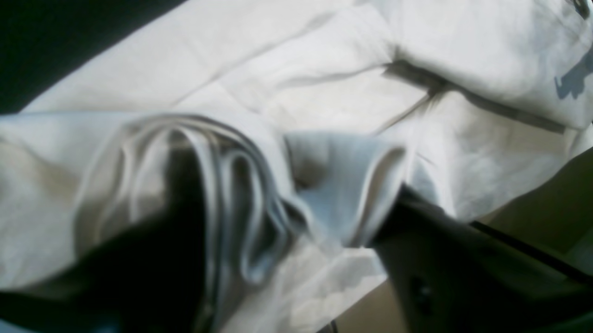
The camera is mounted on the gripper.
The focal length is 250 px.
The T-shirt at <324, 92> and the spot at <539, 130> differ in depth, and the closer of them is the T-shirt at <324, 92>.
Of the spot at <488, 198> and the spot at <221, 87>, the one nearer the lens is the spot at <221, 87>.
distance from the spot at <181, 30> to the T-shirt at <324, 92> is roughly 2.8 inches
